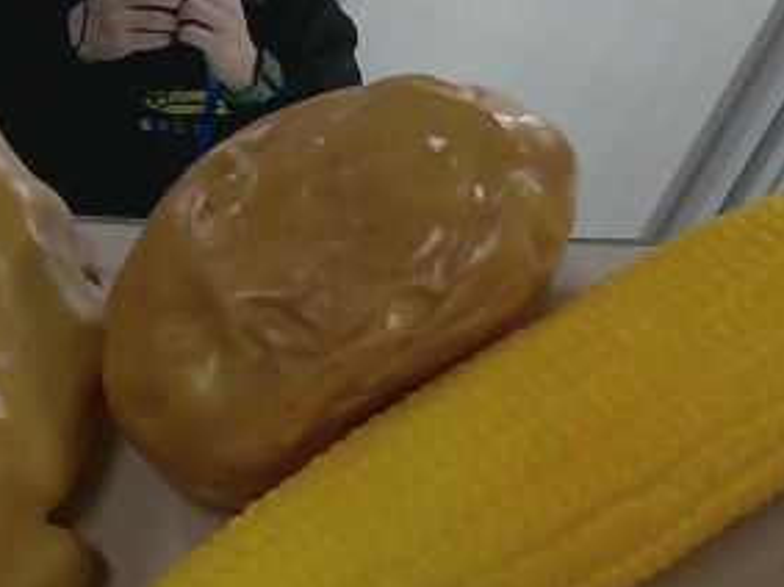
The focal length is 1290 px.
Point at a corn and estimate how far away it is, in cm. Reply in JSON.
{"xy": [488, 513], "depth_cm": 16.2}
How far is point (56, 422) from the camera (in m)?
0.184
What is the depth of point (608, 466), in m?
0.167
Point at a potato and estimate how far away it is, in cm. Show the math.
Pixel: (378, 225)
Edge pixels: (111, 405), (540, 119)
Span in pixels = √((540 − 111)² + (405 − 119)²) = 516 px
Physical span ≈ 7.5 cm
Distance from the camera = focal length × physical span ÷ span in pixels = 1290 × 7.5 ÷ 516 = 18.8 cm
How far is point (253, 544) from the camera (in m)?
0.162
